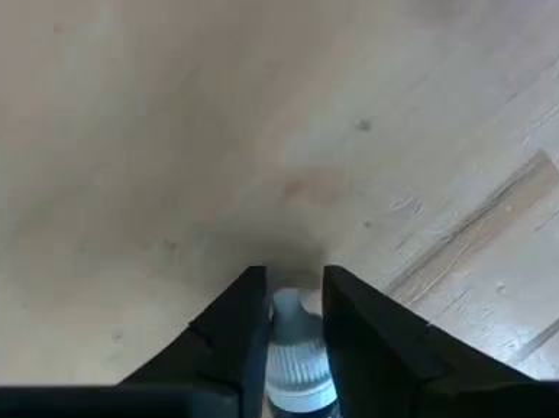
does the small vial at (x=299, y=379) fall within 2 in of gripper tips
Yes.
